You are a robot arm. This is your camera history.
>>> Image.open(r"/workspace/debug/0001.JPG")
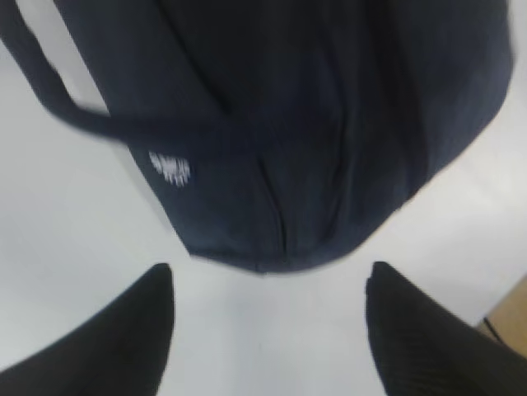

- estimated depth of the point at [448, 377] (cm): 7.3
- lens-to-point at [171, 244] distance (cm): 29.8
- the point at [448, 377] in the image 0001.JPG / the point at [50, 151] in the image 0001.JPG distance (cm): 27.3
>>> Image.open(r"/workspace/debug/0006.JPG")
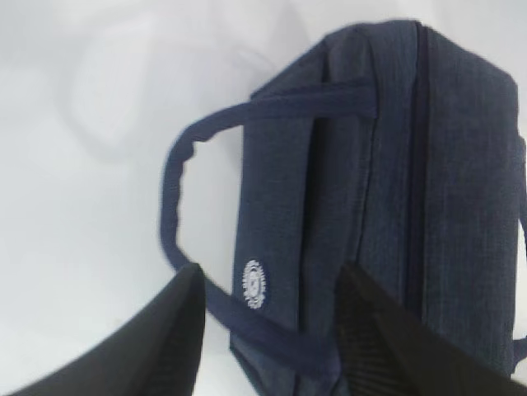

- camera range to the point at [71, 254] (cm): 33.6
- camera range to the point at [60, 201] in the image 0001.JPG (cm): 27.7
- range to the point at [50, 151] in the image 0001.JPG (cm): 27.4
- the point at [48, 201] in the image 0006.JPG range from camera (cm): 33.6
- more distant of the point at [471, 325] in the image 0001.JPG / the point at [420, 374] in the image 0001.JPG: point at [471, 325] in the image 0001.JPG
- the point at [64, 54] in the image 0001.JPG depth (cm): 27.0
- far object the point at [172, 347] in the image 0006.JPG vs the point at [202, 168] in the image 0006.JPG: point at [202, 168] in the image 0006.JPG
